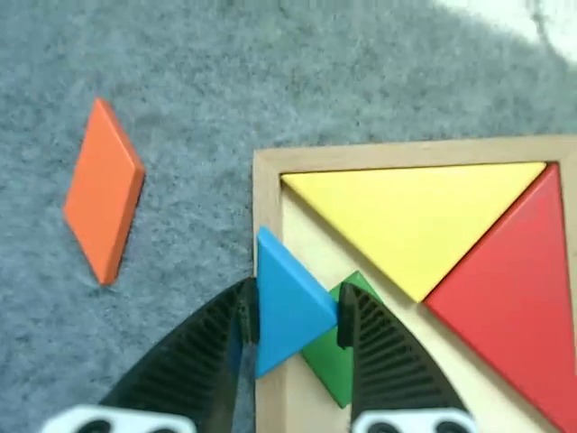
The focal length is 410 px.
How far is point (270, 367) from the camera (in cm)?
12.9
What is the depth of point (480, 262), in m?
0.143
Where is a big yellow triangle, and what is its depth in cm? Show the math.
Location: (410, 216)
Opposite edges: (413, 168), (419, 301)
Size in pixels = √((419 − 413)² + (301 − 168)²) = 133 px
True size ≈ 4.8 cm
Distance = focal length × true size / size in pixels = 410 × 4.8 / 133 = 14.8 cm
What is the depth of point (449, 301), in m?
0.143
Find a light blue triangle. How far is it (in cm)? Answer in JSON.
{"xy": [286, 294], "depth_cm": 12.2}
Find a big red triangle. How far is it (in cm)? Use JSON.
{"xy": [518, 289], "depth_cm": 14.1}
